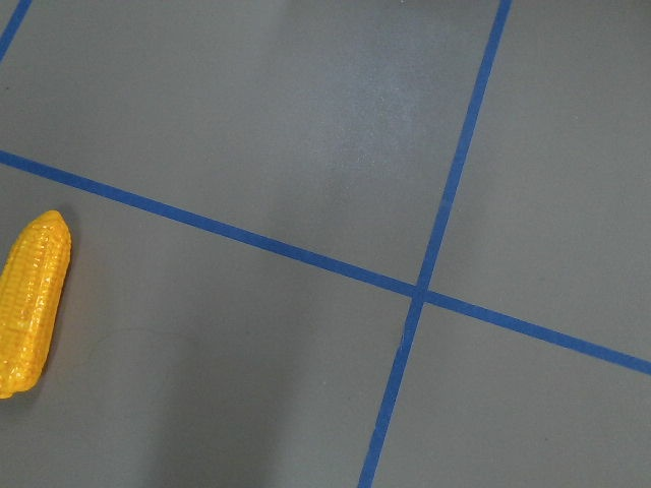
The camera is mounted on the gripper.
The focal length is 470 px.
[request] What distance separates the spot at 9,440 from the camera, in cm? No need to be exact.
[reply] 35cm
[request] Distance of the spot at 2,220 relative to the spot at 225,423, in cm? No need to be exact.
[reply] 24cm
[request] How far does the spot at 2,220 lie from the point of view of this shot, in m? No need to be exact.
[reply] 0.37m
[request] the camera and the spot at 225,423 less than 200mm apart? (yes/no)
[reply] no
